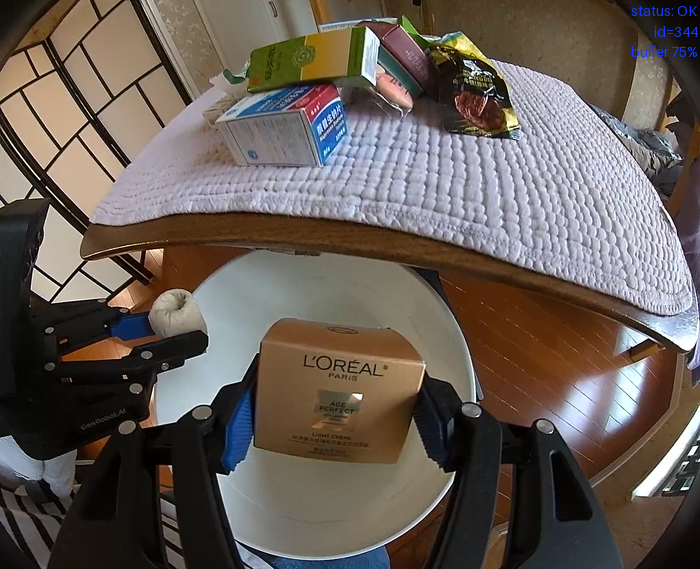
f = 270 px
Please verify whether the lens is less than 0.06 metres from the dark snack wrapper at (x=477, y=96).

Nope

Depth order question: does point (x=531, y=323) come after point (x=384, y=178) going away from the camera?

Yep

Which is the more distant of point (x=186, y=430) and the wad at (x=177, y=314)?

The wad at (x=177, y=314)

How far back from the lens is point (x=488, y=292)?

Approximately 0.996 metres

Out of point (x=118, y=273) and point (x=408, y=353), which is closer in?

Point (x=408, y=353)

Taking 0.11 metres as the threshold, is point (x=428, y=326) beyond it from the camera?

Yep

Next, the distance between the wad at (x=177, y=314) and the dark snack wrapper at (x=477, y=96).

Approximately 0.286 metres

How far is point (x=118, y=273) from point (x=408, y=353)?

Approximately 1.717 metres

